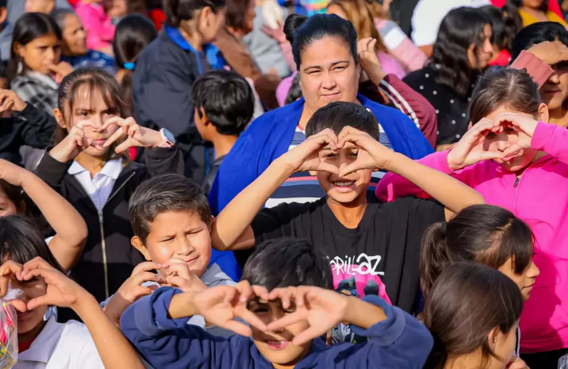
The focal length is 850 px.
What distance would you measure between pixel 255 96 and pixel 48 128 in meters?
1.44

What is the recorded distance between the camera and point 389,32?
21.4 ft

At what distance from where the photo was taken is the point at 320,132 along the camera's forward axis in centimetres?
313

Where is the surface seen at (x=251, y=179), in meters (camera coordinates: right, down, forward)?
(-0.14, -0.02, 3.68)

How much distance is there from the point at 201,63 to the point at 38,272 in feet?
11.6

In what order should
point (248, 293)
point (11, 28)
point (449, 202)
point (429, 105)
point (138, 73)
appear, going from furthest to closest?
point (11, 28) → point (138, 73) → point (429, 105) → point (449, 202) → point (248, 293)

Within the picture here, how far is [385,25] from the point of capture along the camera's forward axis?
6.58m

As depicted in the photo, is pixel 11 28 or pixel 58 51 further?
pixel 11 28

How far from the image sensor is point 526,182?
3334 millimetres

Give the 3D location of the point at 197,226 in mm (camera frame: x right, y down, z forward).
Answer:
(-321, 157, 3143)

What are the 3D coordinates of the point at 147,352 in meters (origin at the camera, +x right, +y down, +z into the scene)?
(-0.41, 0.50, 2.53)

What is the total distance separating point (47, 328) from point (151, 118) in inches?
118

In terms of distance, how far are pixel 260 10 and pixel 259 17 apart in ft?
0.48

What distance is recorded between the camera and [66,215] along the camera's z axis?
3473 millimetres

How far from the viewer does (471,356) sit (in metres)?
2.51

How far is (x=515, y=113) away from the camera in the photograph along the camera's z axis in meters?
3.25

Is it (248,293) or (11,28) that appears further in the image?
(11,28)

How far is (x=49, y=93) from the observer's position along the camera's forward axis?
573 cm

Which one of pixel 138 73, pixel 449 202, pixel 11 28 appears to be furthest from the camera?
pixel 11 28

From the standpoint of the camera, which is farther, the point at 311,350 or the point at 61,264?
the point at 61,264

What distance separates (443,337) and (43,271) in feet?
3.97

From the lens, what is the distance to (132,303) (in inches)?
108

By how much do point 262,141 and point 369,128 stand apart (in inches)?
23.3
